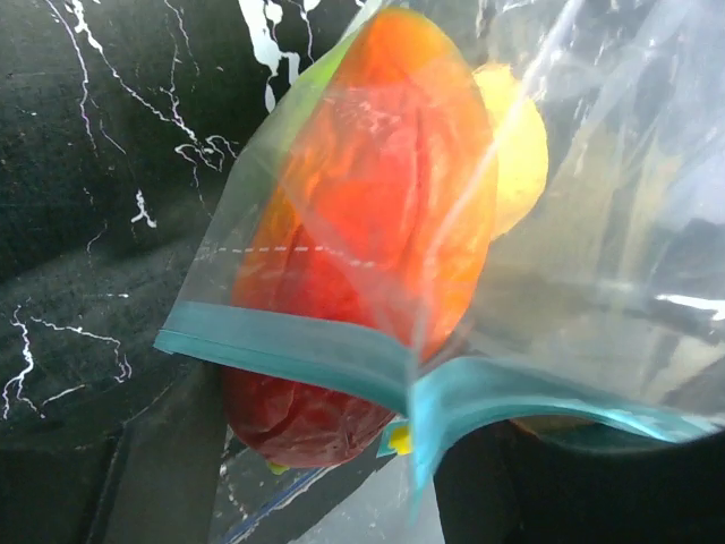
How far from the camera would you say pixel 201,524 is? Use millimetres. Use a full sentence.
Along the camera's viewing axis, pixel 201,524 is 105 millimetres out.
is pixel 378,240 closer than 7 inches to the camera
yes
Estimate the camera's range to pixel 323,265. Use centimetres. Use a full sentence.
The range from the camera to pixel 323,265 is 10.5 centimetres.
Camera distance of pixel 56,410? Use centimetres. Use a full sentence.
Seen from the camera, pixel 56,410 lies at a depth of 19.3 centimetres.
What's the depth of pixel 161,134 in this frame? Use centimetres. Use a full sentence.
In this image, the depth of pixel 161,134 is roughly 17.9 centimetres.
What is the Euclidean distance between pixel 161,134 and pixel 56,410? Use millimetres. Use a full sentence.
Pixel 56,410 lies at a distance from pixel 161,134 of about 122 millimetres.
